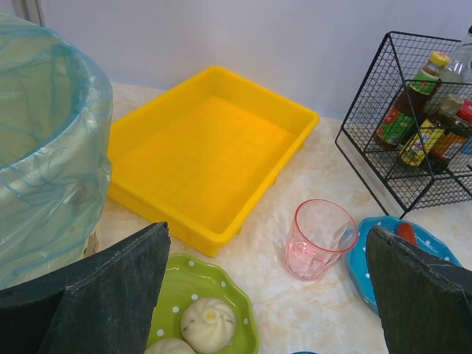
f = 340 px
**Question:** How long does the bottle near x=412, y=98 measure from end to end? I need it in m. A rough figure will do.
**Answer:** 0.19 metres

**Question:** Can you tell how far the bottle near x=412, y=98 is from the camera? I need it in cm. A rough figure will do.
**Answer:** 61 centimetres

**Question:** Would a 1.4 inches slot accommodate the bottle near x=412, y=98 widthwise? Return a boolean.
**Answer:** False

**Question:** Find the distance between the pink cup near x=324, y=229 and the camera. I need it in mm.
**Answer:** 475 millimetres

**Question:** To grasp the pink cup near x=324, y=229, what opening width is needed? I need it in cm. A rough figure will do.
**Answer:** 11 centimetres

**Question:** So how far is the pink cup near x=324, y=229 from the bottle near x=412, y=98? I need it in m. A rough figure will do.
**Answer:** 0.31 metres

